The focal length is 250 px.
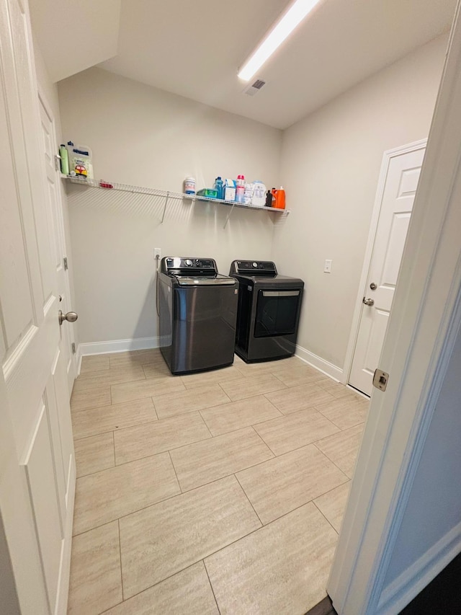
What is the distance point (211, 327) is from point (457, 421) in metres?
1.82

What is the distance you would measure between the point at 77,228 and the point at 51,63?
3.83 ft

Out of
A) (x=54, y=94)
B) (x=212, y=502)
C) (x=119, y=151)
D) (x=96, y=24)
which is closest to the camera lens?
(x=212, y=502)

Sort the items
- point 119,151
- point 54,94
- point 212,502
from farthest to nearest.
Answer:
point 119,151
point 54,94
point 212,502

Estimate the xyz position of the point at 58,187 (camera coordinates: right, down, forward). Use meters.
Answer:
(-1.28, -0.89, 1.84)

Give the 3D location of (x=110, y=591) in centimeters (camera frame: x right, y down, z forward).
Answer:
(-44, 104, 90)

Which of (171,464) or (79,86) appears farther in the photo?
(79,86)

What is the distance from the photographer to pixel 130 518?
45.1 inches

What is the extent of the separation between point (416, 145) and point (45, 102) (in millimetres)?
2477

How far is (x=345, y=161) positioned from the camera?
2.32m

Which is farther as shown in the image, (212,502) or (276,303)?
(276,303)

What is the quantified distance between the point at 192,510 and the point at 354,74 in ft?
10.7

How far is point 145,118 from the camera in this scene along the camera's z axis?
7.88 feet

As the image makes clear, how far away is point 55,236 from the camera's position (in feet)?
5.51

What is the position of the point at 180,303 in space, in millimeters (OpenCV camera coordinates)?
(-436, -38, 2148)

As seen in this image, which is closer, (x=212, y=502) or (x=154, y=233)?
(x=212, y=502)

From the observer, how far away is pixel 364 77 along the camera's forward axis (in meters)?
2.07

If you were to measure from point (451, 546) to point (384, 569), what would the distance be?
0.63 m

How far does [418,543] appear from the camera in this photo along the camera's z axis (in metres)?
0.90

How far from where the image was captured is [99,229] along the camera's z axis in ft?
7.99

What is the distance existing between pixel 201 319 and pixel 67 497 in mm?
1484

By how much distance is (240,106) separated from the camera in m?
2.60

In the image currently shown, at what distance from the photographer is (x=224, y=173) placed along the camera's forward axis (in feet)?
9.29
